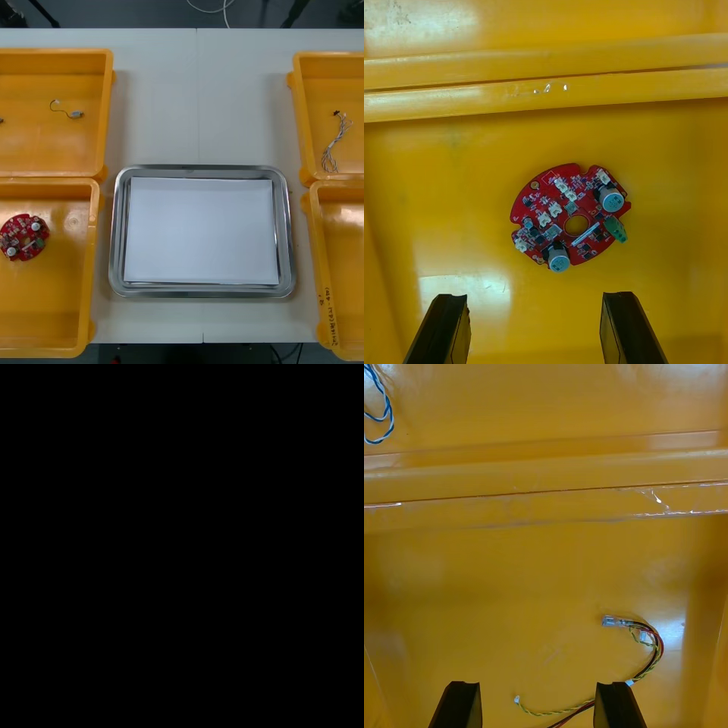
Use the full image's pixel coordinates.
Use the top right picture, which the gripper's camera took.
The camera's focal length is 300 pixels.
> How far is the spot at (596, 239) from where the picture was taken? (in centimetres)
24.6
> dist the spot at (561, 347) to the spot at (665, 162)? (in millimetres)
195
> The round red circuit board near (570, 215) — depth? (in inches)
9.1
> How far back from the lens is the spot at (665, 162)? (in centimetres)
23.2
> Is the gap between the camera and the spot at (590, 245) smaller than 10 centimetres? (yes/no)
no
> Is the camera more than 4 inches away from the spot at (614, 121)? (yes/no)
yes
